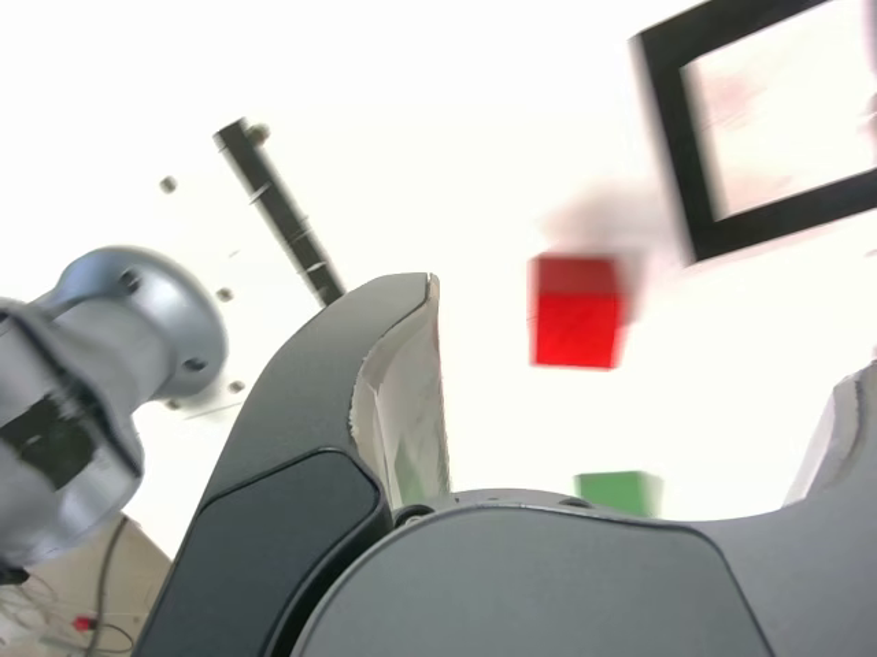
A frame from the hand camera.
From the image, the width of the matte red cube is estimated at 0.037 meters.
